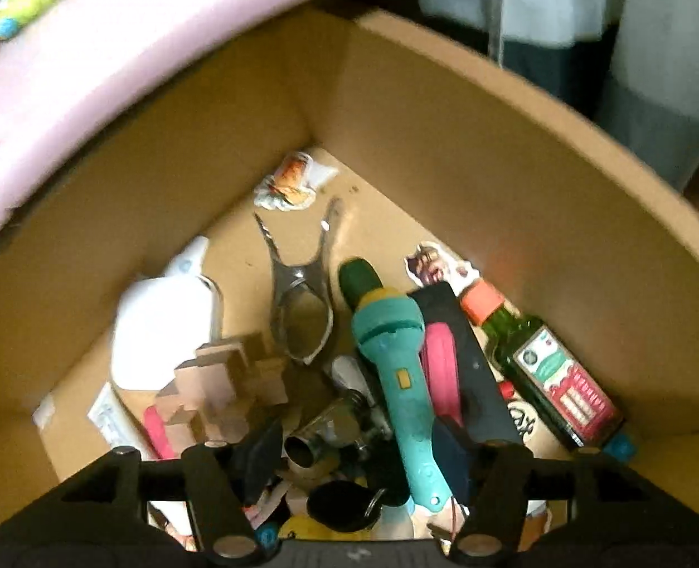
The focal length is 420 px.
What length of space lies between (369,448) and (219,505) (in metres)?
0.134

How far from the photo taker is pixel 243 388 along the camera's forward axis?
0.203 metres

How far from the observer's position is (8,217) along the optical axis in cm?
10.4

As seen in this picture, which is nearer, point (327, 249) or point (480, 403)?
point (480, 403)

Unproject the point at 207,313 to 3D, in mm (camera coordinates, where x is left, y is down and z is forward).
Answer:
(94, 18, 263)

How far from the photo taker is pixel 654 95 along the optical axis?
201 mm

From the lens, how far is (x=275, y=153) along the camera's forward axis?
0.300 m

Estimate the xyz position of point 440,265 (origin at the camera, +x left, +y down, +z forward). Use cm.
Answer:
(-5.8, -1.2, 26.2)

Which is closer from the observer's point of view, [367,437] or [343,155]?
[367,437]

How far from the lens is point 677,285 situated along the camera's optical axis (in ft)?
0.372

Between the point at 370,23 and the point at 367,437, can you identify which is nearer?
the point at 370,23

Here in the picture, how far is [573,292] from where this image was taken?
0.179 m

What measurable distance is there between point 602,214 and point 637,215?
17mm

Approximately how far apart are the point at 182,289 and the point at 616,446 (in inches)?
11.59

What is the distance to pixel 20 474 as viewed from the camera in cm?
20.8

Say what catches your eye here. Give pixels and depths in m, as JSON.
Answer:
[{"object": "open drawer", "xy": [557, 187], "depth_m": 0.143}, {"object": "teal flashlight", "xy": [398, 365], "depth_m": 0.199}, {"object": "pink tabletop", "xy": [55, 81], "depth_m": 0.108}, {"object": "green bottle", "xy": [545, 365], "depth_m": 0.211}, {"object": "small metal cylinder", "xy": [325, 435], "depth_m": 0.188}]

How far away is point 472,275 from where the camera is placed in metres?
0.254

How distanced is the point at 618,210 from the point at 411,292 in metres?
0.142
